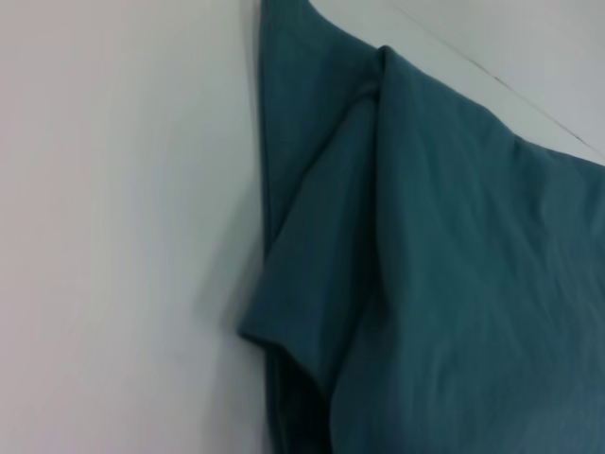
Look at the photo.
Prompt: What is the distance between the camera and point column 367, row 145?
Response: about 24.6 centimetres

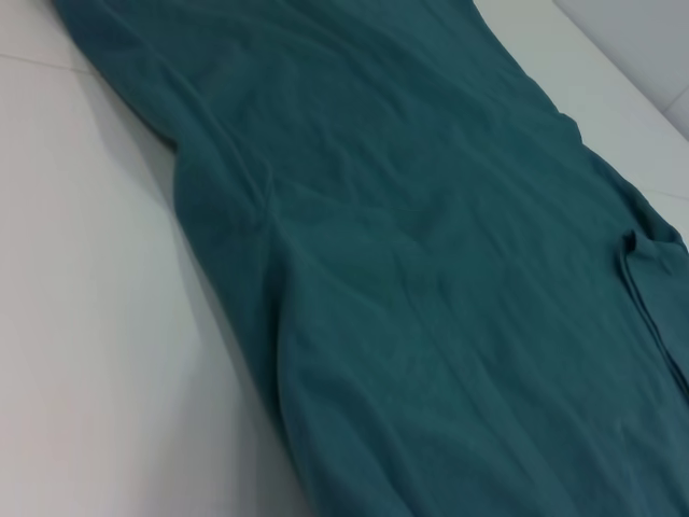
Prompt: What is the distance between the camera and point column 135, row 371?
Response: about 23.0 centimetres

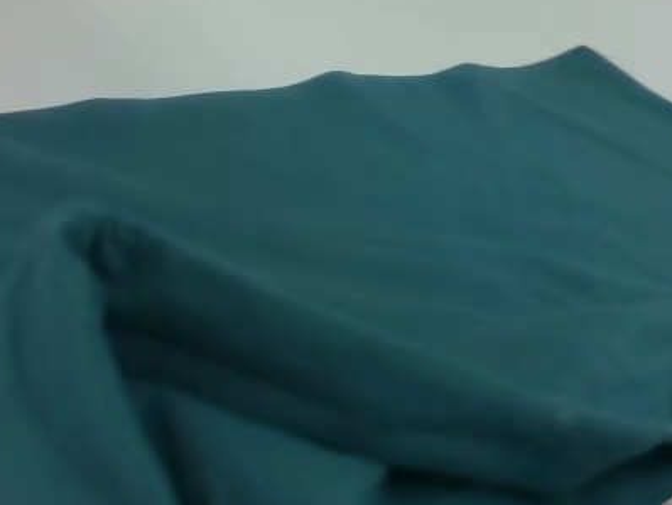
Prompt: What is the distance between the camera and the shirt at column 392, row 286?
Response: about 41.7 centimetres

